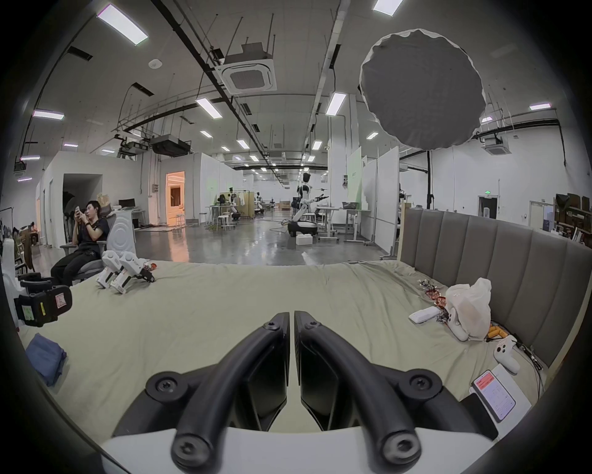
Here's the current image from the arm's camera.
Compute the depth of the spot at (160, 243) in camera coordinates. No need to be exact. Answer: approximately 3.5m
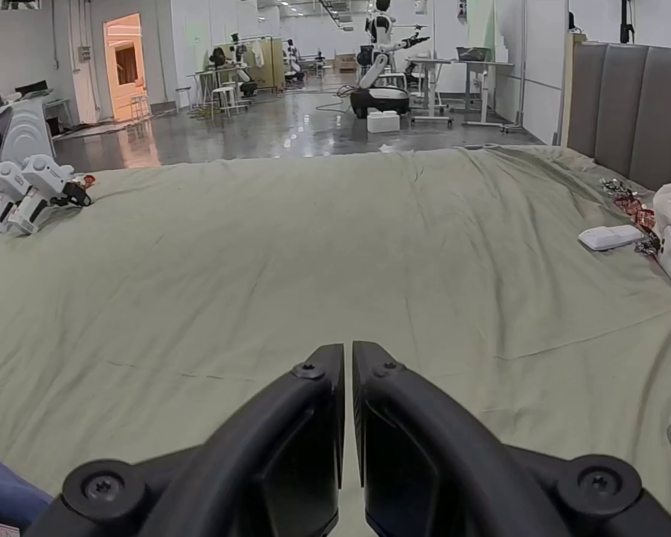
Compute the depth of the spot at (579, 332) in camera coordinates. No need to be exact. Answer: approximately 0.3m
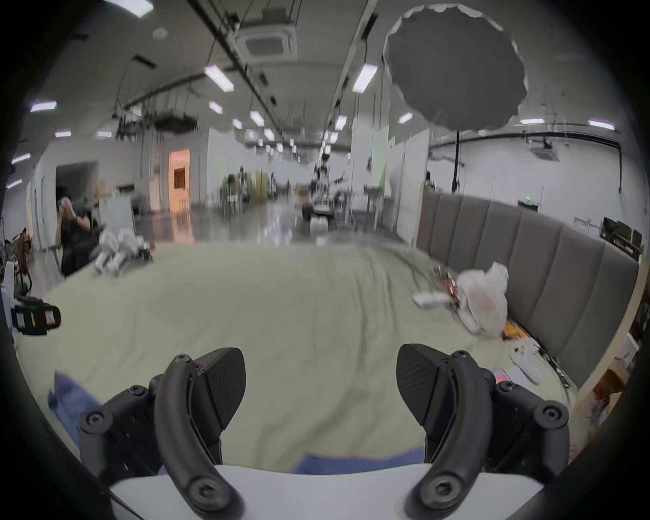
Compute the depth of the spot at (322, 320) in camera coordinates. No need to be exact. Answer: approximately 0.5m
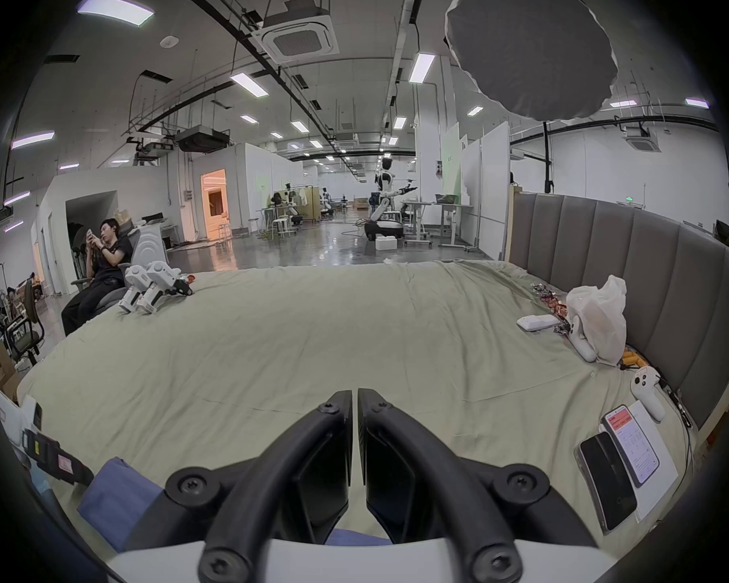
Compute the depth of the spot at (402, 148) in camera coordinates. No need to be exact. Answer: approximately 6.2m
